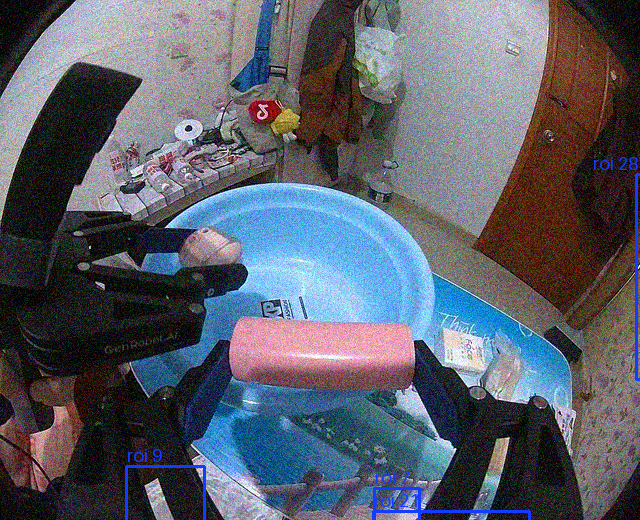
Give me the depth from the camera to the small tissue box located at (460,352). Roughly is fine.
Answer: 229 millimetres
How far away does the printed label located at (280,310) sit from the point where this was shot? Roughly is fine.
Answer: 268 millimetres
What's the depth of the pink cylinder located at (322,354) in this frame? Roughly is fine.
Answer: 102 millimetres
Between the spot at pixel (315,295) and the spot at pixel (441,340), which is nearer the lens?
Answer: the spot at pixel (441,340)
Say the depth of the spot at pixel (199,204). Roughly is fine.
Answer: 239 millimetres
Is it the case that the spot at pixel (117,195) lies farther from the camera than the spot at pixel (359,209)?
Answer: yes
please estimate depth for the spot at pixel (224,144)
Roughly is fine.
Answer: 918 millimetres
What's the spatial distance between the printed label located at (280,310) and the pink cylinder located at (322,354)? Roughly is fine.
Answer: 172 millimetres
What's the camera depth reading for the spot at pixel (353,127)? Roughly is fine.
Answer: 963 millimetres
